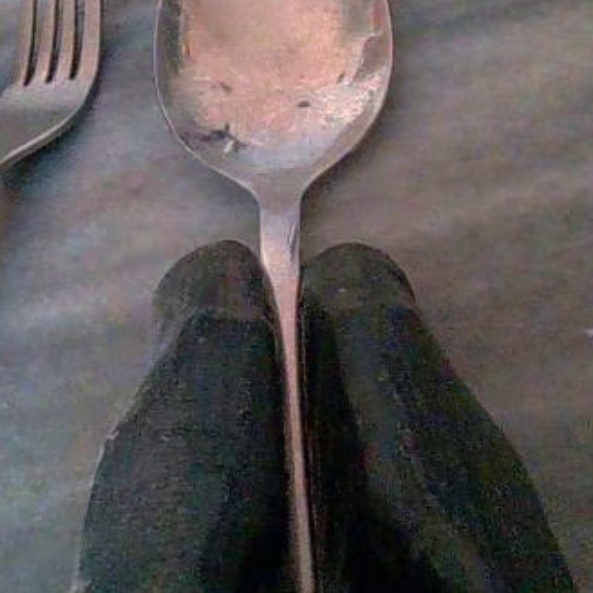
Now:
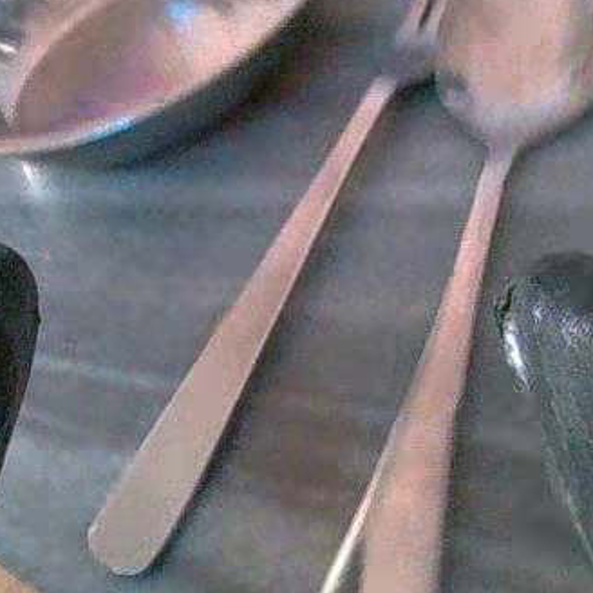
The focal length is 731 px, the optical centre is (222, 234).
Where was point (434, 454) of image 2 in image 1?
out of view
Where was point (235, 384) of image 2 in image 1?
out of view
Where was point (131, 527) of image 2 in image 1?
out of view
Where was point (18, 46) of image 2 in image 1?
out of view
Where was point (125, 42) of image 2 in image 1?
out of view
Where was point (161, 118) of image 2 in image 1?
out of view
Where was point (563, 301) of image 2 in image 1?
on the gripper
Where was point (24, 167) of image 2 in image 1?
out of view
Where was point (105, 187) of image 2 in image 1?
out of view
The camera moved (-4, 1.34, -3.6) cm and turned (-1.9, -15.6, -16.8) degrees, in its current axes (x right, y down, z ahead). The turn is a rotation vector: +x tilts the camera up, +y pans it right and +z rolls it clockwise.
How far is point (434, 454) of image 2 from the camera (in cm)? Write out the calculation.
Same point in image 1: out of view, so can't triangulate
Depth by eye ≈ 12.0 cm
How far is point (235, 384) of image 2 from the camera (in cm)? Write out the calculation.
Same point in image 1: out of view, so can't triangulate
Depth by eye ≈ 14.4 cm
